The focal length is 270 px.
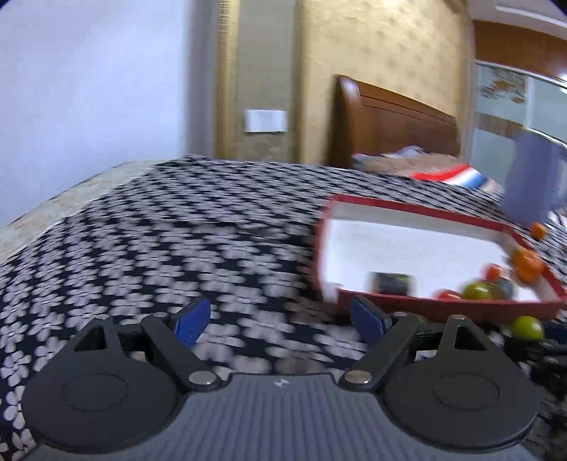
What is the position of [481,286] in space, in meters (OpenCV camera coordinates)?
(0.187, 0.047, 0.192)

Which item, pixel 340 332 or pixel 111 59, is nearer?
pixel 340 332

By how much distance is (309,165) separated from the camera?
0.67 metres

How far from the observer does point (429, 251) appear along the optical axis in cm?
30.1

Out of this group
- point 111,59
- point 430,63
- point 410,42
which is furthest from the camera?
point 430,63

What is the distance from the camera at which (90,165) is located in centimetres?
71.1

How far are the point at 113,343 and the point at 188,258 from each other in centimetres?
21.4

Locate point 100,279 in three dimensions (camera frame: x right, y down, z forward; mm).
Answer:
(-186, 45, 224)

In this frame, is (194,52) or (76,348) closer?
(76,348)

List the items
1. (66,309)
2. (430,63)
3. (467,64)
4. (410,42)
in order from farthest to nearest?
(467,64) → (430,63) → (410,42) → (66,309)

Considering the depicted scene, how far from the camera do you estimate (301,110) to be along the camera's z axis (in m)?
1.05

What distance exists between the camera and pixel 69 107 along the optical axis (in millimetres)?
577

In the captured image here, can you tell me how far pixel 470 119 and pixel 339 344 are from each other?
3486 mm

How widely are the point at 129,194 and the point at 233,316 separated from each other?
0.38 m

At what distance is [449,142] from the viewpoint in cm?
197.8

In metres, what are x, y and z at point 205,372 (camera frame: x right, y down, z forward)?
(-0.020, 0.036, 0.062)

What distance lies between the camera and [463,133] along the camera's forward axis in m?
2.33

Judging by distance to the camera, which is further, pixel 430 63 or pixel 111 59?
pixel 430 63

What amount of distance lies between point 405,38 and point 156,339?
2.09 m

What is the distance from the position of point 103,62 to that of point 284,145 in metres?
0.81

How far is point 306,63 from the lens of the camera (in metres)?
0.96

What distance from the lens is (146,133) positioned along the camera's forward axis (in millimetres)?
814

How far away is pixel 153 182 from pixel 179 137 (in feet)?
1.60
